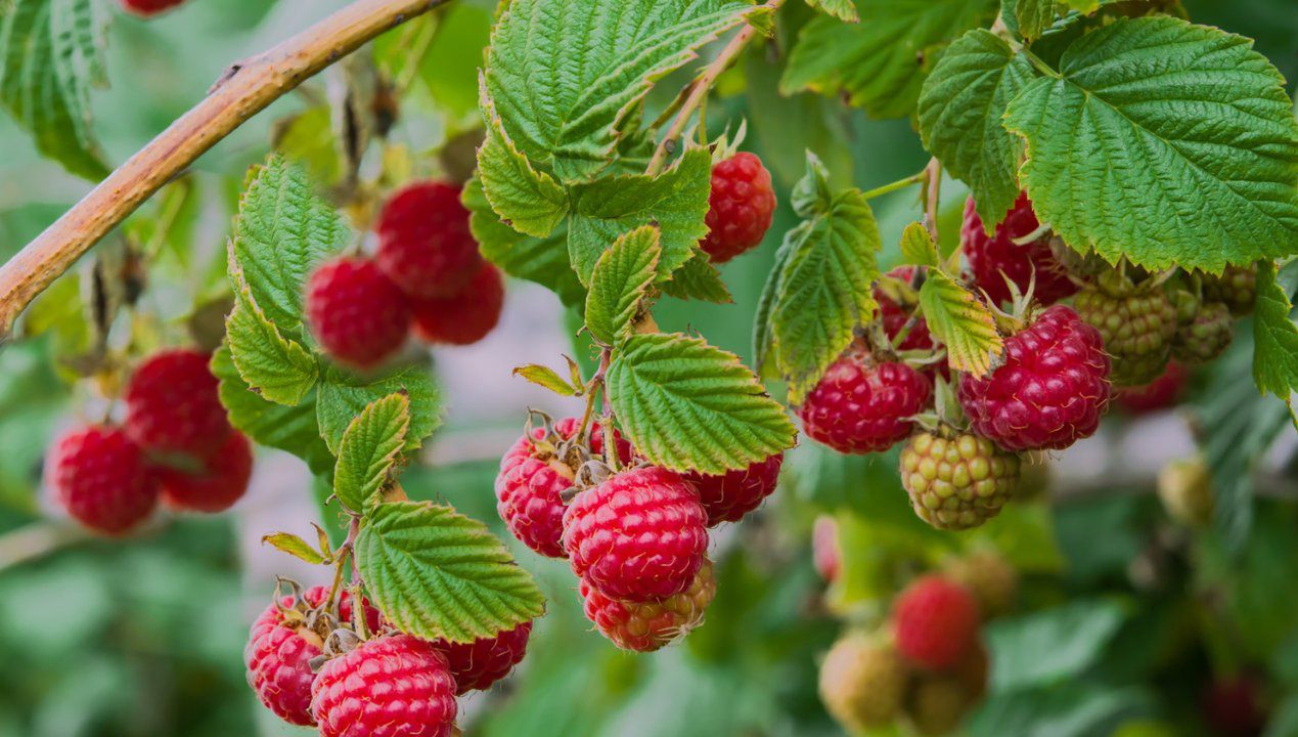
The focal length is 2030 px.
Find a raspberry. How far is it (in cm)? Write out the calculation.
Position in the image: (1042, 386)
Edge pixels: (983, 436), (1100, 338)
Size in the image = sqrt((1100 - 983)^2 + (436 - 338)^2) = 153 px
Physical size: about 2.0 cm
Depth = focal length * physical size / size in the image = 2030 * 2.0 / 153 = 26.5 cm
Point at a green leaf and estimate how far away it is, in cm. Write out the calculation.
Position in the image: (976, 120)
Edge pixels: (969, 34), (989, 229)
Size in the image = sqrt((989 - 969)^2 + (229 - 34)^2) = 196 px
Physical size: about 2.6 cm
Depth = focal length * physical size / size in the image = 2030 * 2.6 / 196 = 26.9 cm
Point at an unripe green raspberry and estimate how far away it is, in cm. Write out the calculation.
Position in the image: (956, 478)
Edge pixels: (901, 472), (1017, 485)
Size in the image = sqrt((1017 - 901)^2 + (485 - 472)^2) = 117 px
Physical size: about 1.6 cm
Depth = focal length * physical size / size in the image = 2030 * 1.6 / 117 = 27.8 cm
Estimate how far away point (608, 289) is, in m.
0.249
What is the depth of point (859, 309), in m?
0.272
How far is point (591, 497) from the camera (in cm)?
24.9
